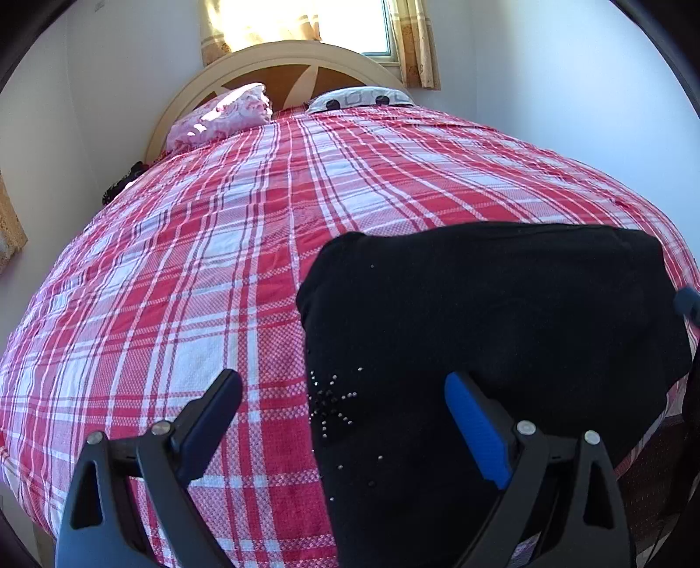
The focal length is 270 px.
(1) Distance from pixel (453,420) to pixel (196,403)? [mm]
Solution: About 100 mm.
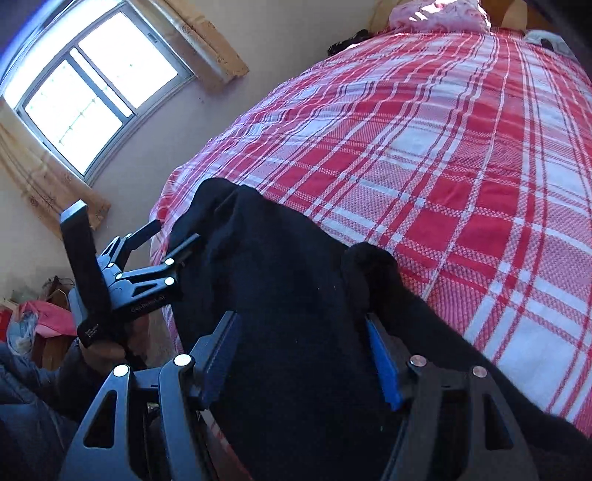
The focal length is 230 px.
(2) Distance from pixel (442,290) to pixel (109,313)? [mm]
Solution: About 227 mm.
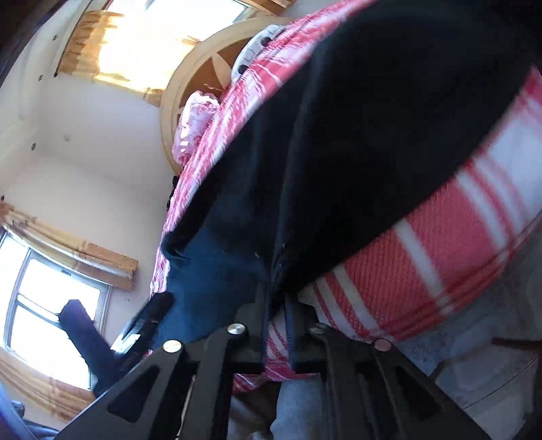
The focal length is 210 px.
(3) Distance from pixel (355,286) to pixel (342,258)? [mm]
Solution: About 17 mm.
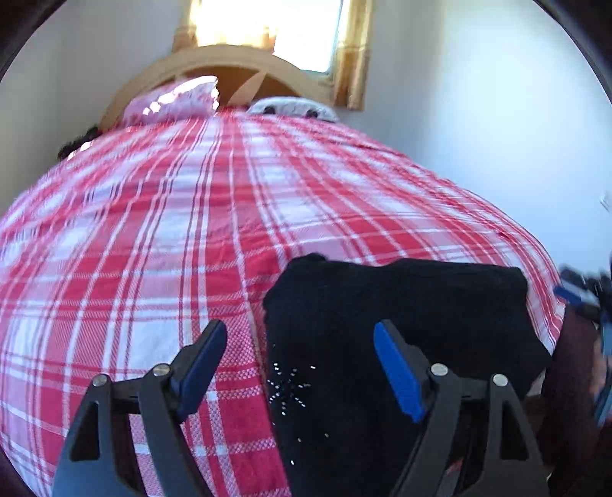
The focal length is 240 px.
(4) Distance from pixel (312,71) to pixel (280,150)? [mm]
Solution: About 1516 mm.
